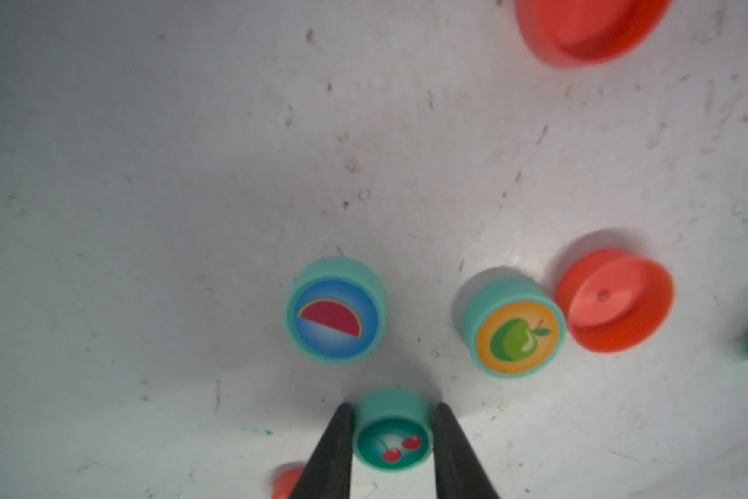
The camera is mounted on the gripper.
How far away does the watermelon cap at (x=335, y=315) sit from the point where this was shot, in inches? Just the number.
2.9

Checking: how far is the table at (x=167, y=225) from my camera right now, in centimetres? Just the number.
7.2

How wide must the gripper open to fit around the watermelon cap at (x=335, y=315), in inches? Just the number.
1.0

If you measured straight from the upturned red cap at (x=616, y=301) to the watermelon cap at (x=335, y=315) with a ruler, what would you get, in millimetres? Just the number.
76

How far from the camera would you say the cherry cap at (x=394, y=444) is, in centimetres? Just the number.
8.9

